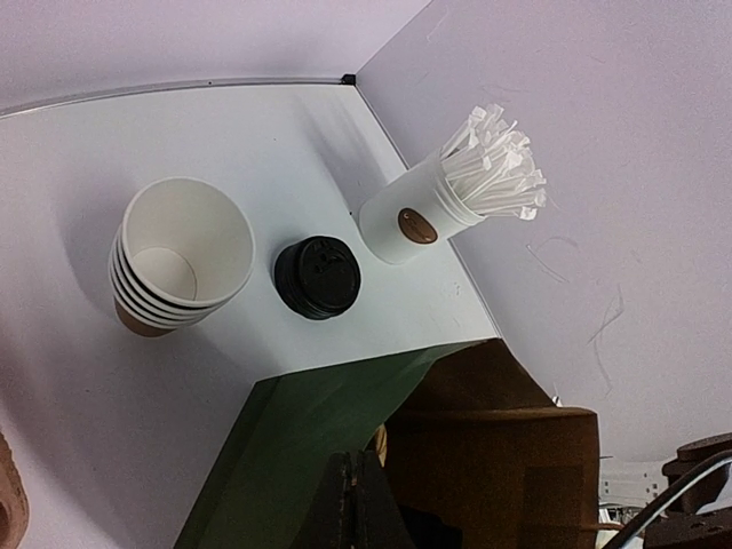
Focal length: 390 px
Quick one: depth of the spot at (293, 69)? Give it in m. ~0.583 meters.
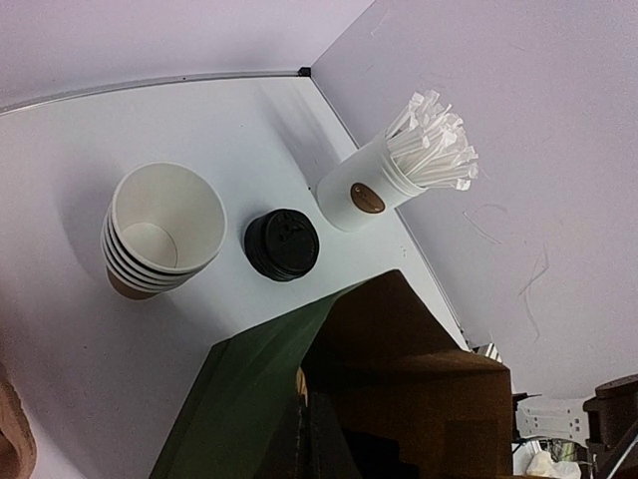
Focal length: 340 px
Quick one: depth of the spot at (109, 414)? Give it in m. ~0.250 meters.
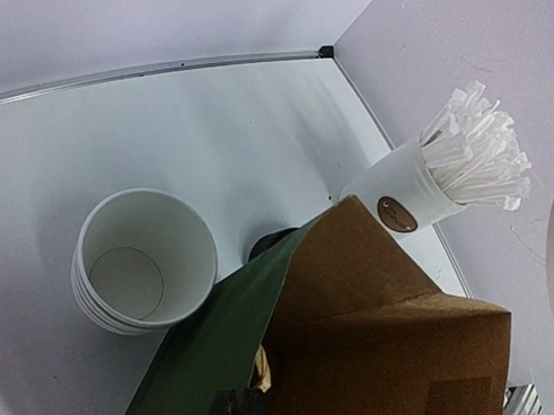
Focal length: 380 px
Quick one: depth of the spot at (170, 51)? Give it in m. ~0.483 meters.
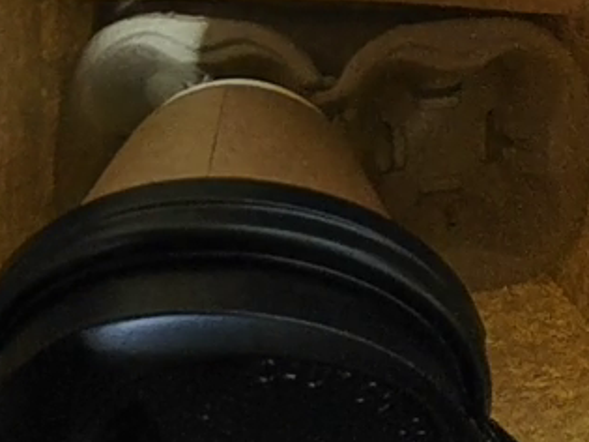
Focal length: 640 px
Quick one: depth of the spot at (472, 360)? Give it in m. ~0.093 meters.
